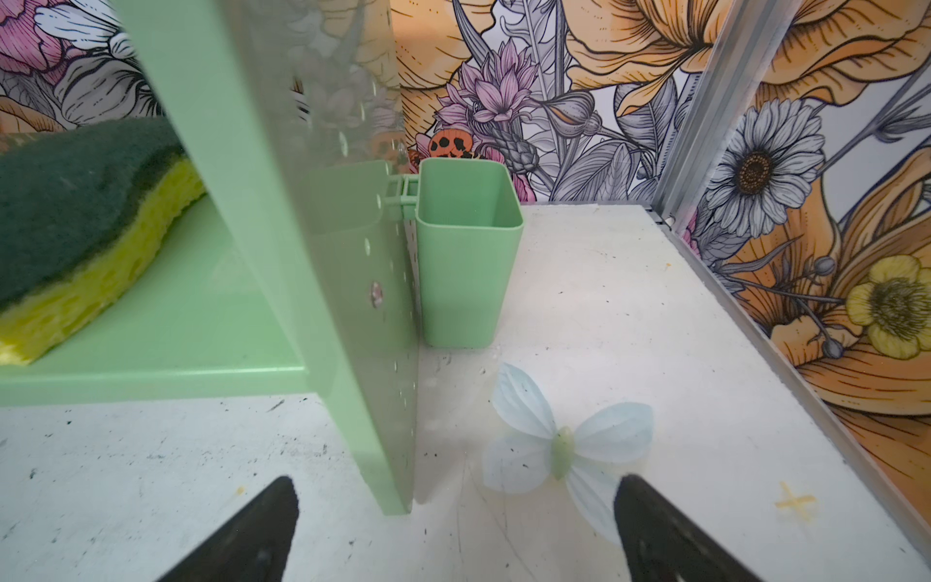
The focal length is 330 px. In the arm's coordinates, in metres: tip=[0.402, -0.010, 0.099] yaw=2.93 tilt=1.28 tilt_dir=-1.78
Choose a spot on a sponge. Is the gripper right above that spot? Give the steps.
Sponge: at (98, 185)
Where the gripper would land: (456, 569)
Gap right in the image ≈ -0.112 m
Gap up in the image ≈ 0.069 m
Image right, in the arm's axes = (cos(yaw), sin(yaw)) = (cos(2.93), sin(2.93)) = (-0.978, 0.210)
Image up, in the arm's axes = (-sin(yaw), cos(yaw)) = (-0.210, -0.978)
Move = gap right × image right + gap up × image up = -0.112 × (-0.978, 0.210) + 0.069 × (-0.210, -0.978) = (0.095, -0.091) m
New position = tip + move = (0.402, -0.010) + (0.095, -0.091) = (0.497, -0.101) m
Length of the move = √(0.095² + (-0.091)²) = 0.132 m
Lined up (within 0.02 m)? 0.132 ≥ 0.02, so no
